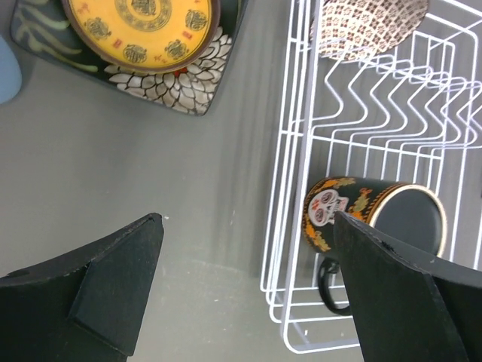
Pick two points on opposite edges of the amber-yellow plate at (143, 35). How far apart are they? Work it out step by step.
Actual size ≈ 13.0 cm
Edges: (80, 36), (212, 36)
Apparent size = 212 − 80 = 132 px
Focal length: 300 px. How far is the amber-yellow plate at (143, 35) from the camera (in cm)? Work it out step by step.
Distance = focal length × actual size / apparent size = 300 × 13.0 / 132 = 29.5 cm
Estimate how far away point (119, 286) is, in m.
0.101
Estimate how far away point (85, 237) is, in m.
0.307
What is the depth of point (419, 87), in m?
0.435
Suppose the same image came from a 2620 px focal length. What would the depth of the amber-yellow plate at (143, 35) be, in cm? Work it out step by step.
Distance = focal length × actual size / apparent size = 2620 × 13.0 / 132 = 258.0 cm
